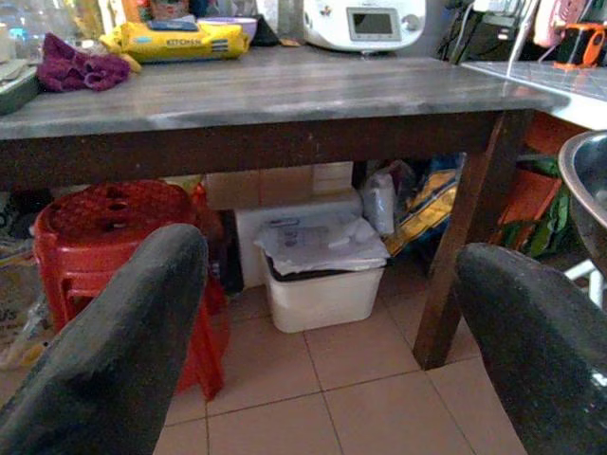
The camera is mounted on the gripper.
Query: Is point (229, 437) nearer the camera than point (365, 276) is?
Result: Yes
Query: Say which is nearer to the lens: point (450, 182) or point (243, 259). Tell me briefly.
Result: The closer one is point (450, 182).
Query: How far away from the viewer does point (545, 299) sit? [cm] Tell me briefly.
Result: The camera is 7.2 centimetres from point (545, 299).
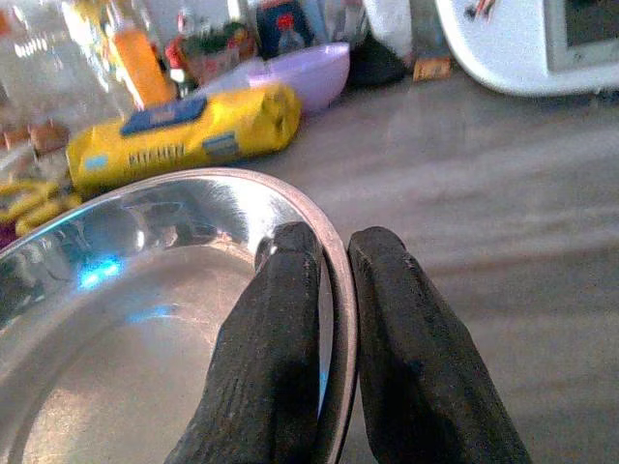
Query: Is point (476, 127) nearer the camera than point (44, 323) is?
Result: No
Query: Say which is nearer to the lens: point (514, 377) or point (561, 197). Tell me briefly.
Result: The closer one is point (514, 377).
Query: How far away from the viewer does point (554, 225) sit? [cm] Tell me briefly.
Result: The camera is 19.0 centimetres from point (554, 225).
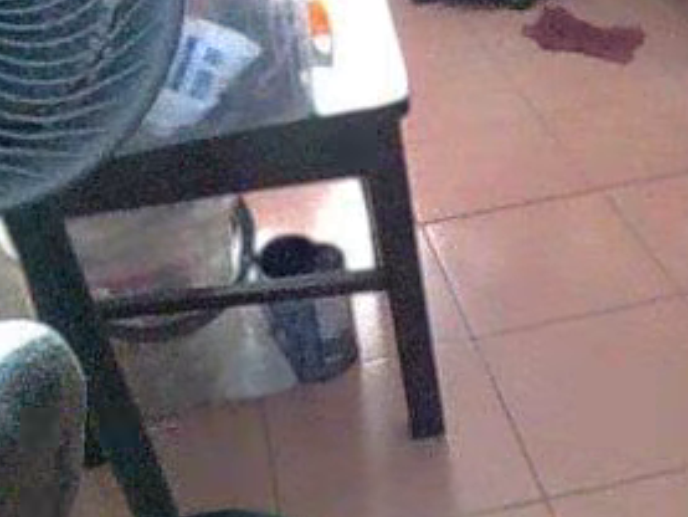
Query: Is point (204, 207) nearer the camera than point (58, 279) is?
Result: No
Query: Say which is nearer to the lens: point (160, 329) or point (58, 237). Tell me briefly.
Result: The closer one is point (58, 237).
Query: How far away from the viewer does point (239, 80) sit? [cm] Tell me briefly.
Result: The camera is 85.3 centimetres from point (239, 80).
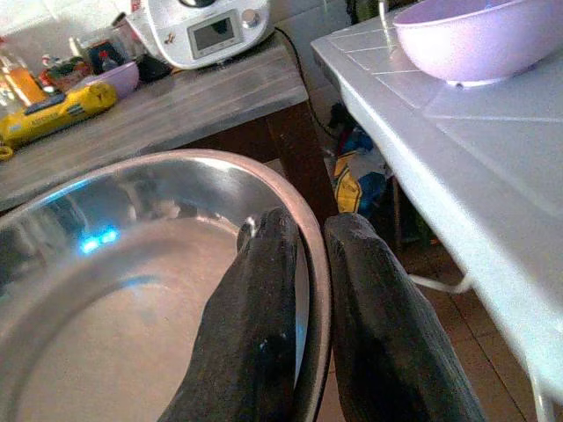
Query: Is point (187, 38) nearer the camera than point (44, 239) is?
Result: No
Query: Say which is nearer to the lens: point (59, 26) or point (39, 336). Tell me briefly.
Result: The closer one is point (39, 336).
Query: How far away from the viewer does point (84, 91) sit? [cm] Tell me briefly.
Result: The camera is 79.2 centimetres from point (84, 91).
